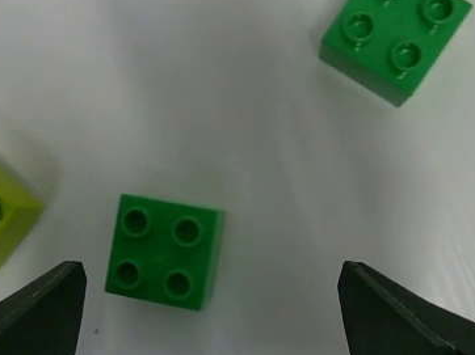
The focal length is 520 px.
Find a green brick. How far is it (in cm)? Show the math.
Location: (399, 18)
Edges: (349, 0), (436, 58)
Span in the image = sqrt((436 - 349)**2 + (58 - 0)**2) = 105 px
Actual span ~ 3.1 cm
Depth = focal length * actual span / span in the image = 520 * 3.1 / 105 = 15.4 cm
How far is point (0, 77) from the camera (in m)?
0.186
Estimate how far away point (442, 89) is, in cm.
16.5
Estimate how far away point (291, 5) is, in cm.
17.2
